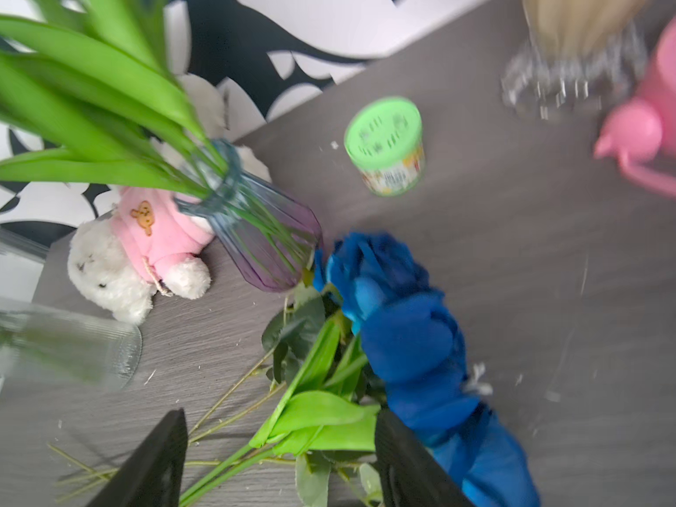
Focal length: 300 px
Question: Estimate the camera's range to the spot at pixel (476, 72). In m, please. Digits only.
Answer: 0.331

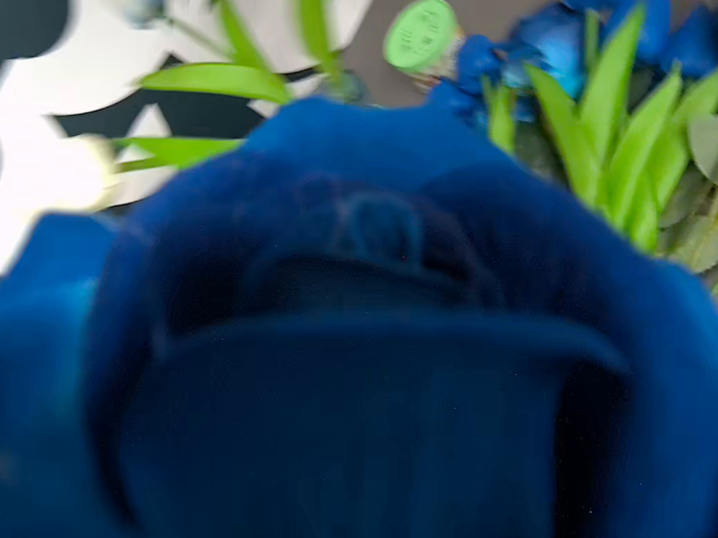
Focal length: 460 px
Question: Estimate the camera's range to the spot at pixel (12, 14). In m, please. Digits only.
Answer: 0.384

